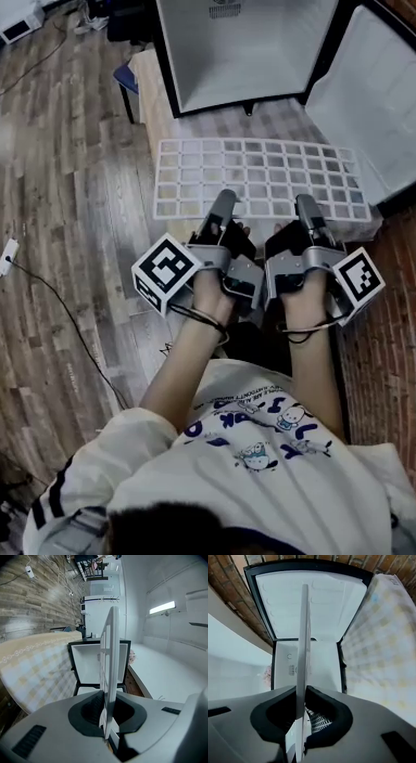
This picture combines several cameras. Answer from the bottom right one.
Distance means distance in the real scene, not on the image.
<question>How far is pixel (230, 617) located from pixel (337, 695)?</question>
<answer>about 476 millimetres</answer>
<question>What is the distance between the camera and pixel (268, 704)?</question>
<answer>about 58 millimetres</answer>
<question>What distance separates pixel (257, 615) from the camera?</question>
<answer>about 308 millimetres</answer>
